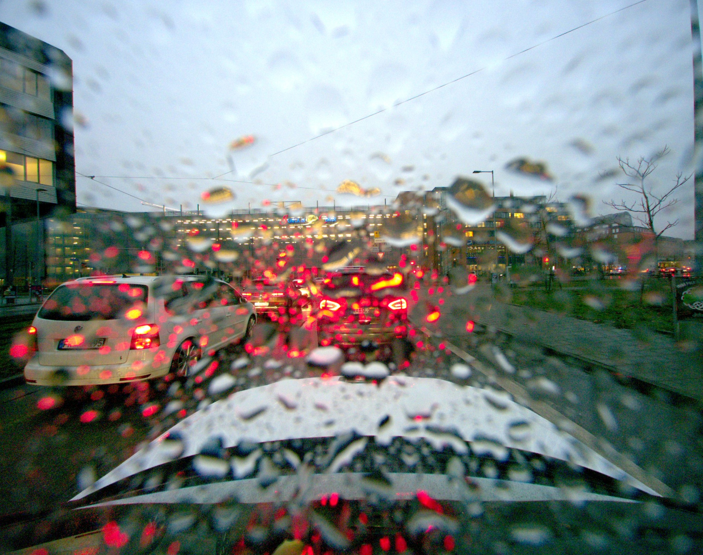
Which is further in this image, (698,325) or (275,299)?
(275,299)

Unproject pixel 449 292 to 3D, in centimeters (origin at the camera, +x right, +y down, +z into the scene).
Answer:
(665, 117, 1878)

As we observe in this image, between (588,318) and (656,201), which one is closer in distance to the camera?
(588,318)

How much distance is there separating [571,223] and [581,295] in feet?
12.0

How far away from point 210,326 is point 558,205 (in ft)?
60.8

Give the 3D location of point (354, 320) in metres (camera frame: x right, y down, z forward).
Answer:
(-0.04, 0.81, 4.80)

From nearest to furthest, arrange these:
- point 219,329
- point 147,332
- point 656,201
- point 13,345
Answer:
point 147,332 < point 219,329 < point 13,345 < point 656,201

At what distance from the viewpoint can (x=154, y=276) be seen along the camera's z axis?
3.86 m

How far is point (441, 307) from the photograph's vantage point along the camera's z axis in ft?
38.2

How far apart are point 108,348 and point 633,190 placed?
1388 cm

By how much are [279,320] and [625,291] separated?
17.5m

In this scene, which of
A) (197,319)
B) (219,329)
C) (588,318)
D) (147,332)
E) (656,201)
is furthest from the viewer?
(656,201)

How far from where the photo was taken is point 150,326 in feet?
11.5

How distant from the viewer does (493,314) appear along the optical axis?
29.6 feet

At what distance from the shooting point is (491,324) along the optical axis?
766cm

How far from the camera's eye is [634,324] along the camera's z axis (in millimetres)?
6313

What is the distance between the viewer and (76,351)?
325 centimetres

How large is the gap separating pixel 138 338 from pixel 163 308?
45 centimetres

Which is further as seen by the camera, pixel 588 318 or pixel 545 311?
pixel 545 311

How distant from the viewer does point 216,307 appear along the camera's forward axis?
4981mm

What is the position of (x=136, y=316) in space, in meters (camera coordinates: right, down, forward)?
(-2.88, 0.52, 3.44)

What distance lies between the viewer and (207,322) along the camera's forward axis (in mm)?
4590

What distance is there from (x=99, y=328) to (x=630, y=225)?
541 inches
